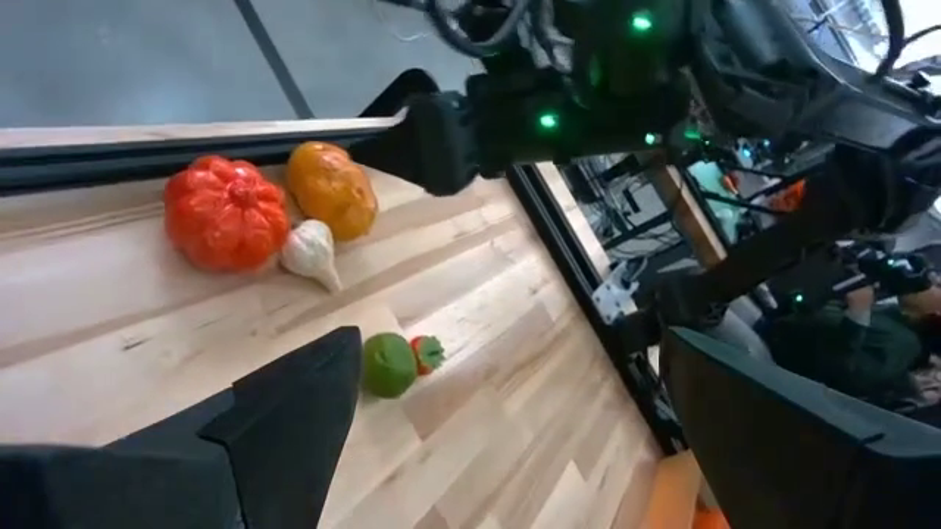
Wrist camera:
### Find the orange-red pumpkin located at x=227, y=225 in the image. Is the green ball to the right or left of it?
right

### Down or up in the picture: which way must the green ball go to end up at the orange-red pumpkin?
up

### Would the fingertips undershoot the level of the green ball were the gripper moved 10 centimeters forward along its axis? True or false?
true

